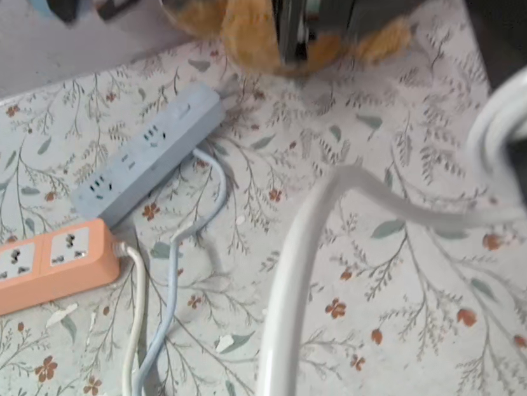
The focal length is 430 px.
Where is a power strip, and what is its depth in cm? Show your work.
Pixel: (161, 146)
Edges: (84, 218), (216, 93)
Size in the image = √((216 - 84)² + (218 - 93)²) = 182 px
Real size ≈ 17.3 cm
Depth = focal length × real size / size in the image = 430 × 17.3 / 182 = 40.9 cm
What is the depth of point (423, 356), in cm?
33.8
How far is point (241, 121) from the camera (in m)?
0.48
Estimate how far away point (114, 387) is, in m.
0.35
